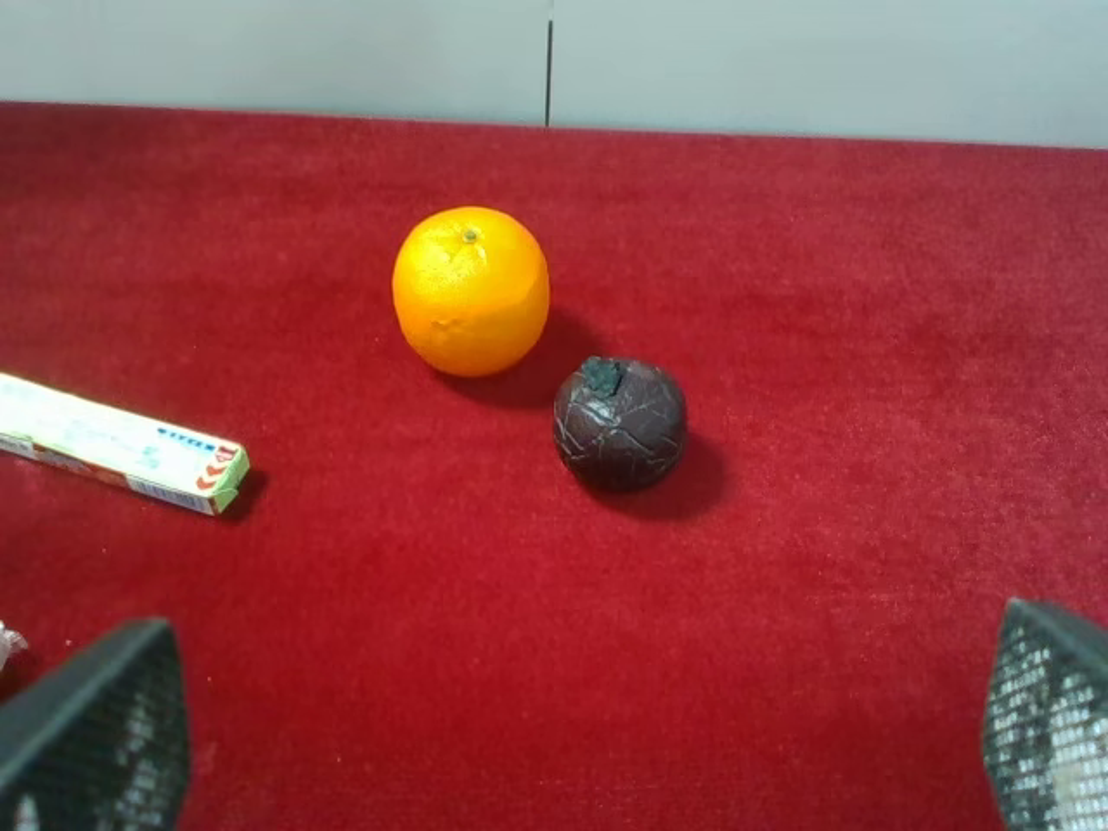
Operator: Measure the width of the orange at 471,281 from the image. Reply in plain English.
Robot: It's about 70 mm across.
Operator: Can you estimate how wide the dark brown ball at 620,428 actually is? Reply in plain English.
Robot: I'd put it at 56 mm.
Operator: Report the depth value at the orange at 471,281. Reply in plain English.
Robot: Depth: 462 mm.
